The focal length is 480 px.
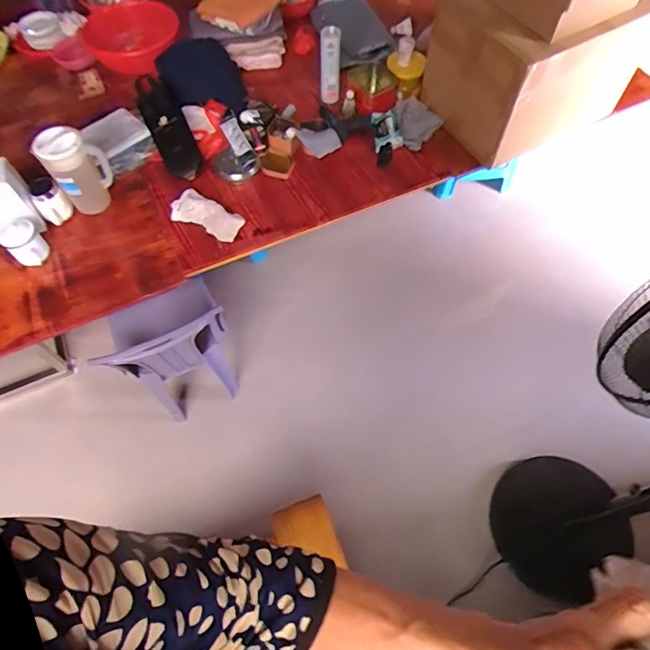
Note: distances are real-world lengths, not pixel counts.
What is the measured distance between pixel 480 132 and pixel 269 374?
3.592ft

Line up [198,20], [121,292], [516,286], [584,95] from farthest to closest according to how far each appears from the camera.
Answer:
[516,286] → [198,20] → [584,95] → [121,292]

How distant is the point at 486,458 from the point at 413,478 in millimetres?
252

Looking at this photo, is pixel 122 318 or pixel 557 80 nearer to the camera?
pixel 557 80

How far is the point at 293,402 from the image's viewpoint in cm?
170.0

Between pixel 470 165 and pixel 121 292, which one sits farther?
pixel 470 165

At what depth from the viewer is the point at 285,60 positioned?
1873 mm

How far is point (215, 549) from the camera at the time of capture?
0.34 m

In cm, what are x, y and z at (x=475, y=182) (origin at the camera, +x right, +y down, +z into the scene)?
(68.3, -64.6, 215.9)

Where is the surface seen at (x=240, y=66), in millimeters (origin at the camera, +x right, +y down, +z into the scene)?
(-321, -981, 1812)

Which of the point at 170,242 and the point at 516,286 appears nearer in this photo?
the point at 170,242

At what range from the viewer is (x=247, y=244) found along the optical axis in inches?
55.55

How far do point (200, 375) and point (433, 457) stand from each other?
33.80 inches

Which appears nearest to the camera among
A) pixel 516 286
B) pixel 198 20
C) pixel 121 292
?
pixel 121 292

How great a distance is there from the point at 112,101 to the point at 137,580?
1.98 m

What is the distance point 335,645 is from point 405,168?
1463 mm

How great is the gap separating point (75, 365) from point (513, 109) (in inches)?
66.99

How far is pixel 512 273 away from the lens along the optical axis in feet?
7.44

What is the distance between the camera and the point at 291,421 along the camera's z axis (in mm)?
1692

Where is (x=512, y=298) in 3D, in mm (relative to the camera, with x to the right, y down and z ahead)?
(895, -126, 2278)

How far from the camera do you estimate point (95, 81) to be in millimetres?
1755

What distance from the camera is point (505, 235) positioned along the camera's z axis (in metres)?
2.23

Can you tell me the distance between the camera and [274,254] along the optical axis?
1.92 m
